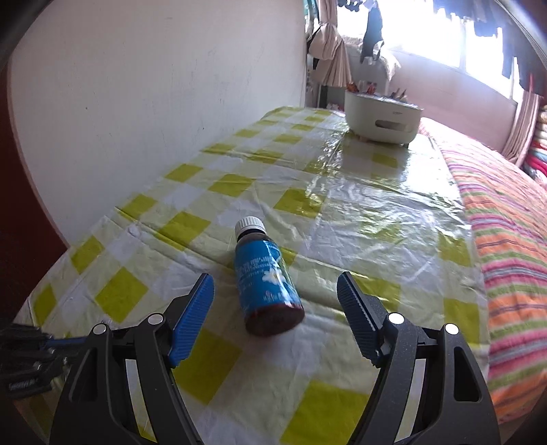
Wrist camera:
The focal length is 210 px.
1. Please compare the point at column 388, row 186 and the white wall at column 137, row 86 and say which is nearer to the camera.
point at column 388, row 186
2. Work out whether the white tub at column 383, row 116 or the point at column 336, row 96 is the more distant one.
point at column 336, row 96
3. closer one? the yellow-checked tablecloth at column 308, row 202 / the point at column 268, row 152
yellow-checked tablecloth at column 308, row 202
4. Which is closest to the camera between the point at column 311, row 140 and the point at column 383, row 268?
point at column 383, row 268
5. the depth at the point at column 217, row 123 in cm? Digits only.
69.5
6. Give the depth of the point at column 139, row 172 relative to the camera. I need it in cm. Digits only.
48.3
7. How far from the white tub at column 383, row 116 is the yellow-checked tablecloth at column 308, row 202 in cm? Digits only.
33.0
